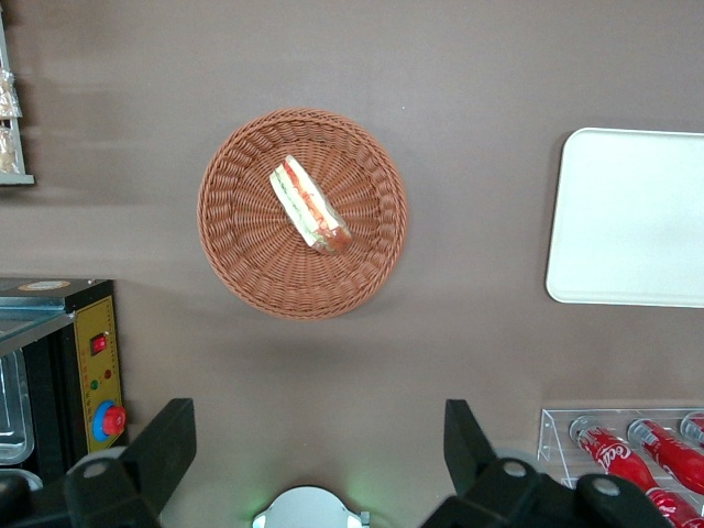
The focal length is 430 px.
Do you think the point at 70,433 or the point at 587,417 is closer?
the point at 70,433

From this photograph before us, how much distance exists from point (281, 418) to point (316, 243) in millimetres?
344

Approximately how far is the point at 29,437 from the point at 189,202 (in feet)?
1.206

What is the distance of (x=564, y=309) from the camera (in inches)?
26.85

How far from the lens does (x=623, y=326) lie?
0.689m

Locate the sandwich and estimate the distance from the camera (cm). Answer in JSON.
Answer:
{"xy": [310, 207], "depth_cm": 53.9}

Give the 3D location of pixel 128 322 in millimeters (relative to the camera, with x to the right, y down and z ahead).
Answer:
(-359, 84, 672)

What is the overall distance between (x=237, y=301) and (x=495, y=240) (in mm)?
414

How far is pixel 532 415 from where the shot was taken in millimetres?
716

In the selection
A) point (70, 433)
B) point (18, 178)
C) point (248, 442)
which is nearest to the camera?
point (70, 433)

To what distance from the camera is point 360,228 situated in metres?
0.639

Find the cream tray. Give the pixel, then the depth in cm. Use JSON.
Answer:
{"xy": [638, 220], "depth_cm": 65.5}

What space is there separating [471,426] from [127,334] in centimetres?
68.1

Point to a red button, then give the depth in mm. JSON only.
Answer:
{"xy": [98, 343], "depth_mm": 612}

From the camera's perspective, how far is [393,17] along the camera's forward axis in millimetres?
595

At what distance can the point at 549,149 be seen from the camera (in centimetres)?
63.4

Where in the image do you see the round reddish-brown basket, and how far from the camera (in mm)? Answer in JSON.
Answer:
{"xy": [243, 264], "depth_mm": 636}

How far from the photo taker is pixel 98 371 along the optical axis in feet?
2.005

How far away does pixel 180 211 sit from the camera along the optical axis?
25.23 inches

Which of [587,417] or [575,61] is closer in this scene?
[575,61]

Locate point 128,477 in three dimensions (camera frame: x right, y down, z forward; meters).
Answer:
(-0.056, 0.051, 0.104)
